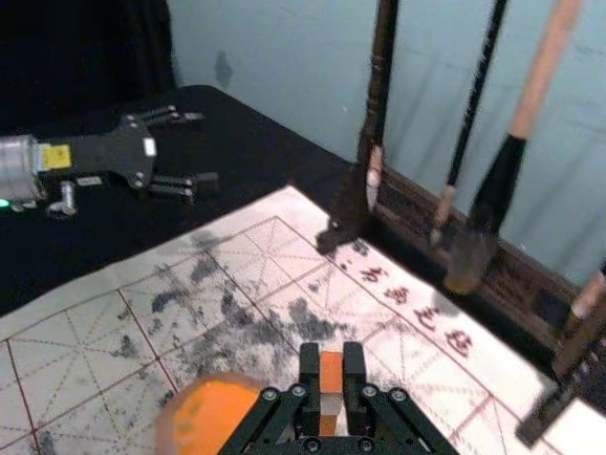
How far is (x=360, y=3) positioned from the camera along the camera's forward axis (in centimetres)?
47.4

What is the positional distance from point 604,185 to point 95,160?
0.444m

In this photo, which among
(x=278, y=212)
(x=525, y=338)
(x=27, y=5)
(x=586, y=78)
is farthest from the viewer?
(x=27, y=5)

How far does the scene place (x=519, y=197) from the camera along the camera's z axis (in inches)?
16.52

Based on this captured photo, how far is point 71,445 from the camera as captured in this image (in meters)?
0.304

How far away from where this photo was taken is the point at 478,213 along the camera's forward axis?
0.287 metres

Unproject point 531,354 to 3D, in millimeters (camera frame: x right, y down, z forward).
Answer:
(197, 110, 352)

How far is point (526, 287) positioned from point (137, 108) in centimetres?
71.2

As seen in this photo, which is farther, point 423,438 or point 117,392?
point 117,392

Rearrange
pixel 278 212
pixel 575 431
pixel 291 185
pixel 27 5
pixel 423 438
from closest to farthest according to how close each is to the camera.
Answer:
1. pixel 423 438
2. pixel 575 431
3. pixel 278 212
4. pixel 291 185
5. pixel 27 5

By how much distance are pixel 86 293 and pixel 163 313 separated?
0.283 feet

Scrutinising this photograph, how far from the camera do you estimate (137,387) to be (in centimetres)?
33.9

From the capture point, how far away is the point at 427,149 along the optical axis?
0.489m

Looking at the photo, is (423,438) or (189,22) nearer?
(423,438)

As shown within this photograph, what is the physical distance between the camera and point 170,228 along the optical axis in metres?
0.494

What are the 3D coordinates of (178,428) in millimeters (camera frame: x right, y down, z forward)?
(-90, 145, 300)

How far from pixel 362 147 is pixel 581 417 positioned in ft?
0.940

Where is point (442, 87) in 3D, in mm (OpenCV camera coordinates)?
(152, -152, 441)

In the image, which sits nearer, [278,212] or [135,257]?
[135,257]

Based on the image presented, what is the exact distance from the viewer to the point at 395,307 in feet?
1.296

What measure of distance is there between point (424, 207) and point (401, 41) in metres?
0.211

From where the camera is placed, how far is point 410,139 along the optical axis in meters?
0.504

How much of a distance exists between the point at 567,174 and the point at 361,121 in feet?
0.865
